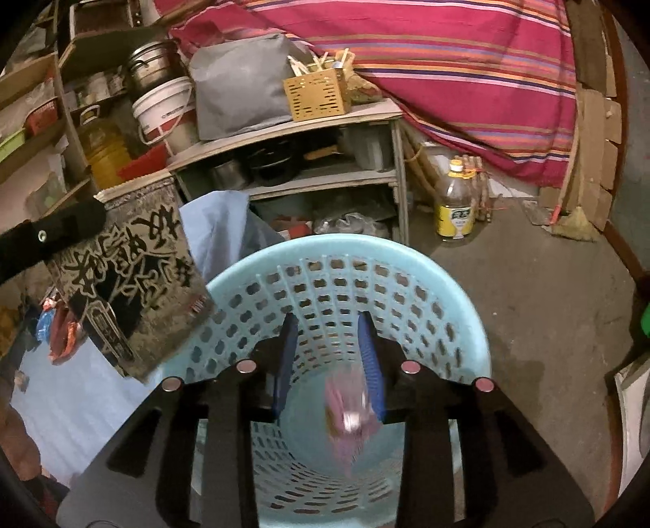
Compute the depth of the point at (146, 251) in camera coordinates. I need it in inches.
4.9 in
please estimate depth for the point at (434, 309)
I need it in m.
0.196 m
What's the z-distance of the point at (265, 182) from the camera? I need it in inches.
31.6 in
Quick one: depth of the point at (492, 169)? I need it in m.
0.945 m
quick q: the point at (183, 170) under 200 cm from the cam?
yes
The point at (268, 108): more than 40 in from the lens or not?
no
